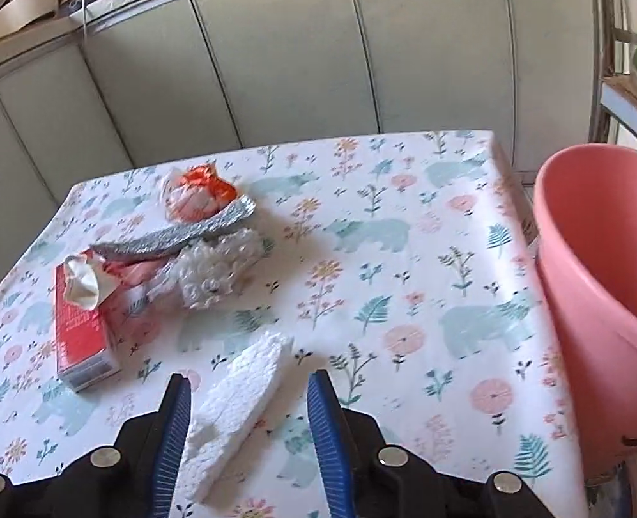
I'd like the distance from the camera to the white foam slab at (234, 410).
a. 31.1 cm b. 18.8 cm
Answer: b.
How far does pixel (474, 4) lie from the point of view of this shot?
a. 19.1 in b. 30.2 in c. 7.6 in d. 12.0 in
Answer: b.
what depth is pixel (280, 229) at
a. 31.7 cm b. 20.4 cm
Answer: a.
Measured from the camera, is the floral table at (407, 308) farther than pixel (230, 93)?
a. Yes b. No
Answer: b.
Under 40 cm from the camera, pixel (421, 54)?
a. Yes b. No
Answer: b.
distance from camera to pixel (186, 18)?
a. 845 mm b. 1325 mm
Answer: a.
